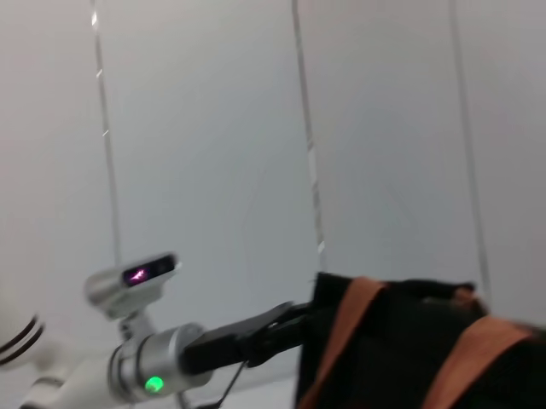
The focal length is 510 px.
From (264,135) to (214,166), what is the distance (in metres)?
0.12

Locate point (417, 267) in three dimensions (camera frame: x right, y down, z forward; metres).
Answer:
(0.222, 0.098, 0.828)

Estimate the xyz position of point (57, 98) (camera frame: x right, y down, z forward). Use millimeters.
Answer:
(-368, -179, 868)

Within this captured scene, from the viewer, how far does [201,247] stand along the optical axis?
3.118 ft

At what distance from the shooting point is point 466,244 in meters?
0.74

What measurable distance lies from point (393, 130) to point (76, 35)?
22.11 inches

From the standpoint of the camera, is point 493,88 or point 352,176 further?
point 352,176

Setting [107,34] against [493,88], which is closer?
[493,88]

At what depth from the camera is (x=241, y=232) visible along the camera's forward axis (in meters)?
0.99

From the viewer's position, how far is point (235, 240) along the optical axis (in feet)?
3.21

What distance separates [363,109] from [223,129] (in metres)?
0.27

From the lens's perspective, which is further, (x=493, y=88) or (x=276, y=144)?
(x=276, y=144)

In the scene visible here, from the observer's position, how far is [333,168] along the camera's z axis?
1.02 metres

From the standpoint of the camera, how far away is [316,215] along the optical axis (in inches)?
41.66

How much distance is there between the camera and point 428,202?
0.80 metres

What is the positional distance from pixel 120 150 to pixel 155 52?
0.20 metres

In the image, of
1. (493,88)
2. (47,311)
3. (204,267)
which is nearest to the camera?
(493,88)

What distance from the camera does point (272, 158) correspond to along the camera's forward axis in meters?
1.03

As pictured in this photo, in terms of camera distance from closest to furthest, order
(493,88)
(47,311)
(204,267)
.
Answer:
1. (493,88)
2. (47,311)
3. (204,267)

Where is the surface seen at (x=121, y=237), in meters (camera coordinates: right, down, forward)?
(-0.270, 0.054, 0.891)

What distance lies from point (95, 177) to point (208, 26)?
0.36 m

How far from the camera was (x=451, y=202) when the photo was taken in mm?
759

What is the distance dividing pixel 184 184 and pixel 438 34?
0.49m
